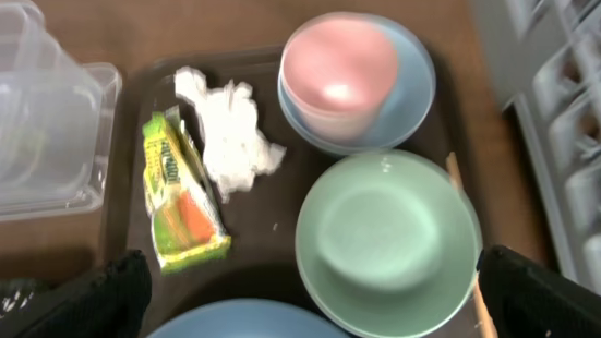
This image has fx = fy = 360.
What's the grasp width for the snack wrapper?

Best guess: 5.5 centimetres.

Taking depth into account, what's the distance between the snack wrapper at (192,240) and the black tray at (257,272)?

Straight line: 5.7 centimetres.

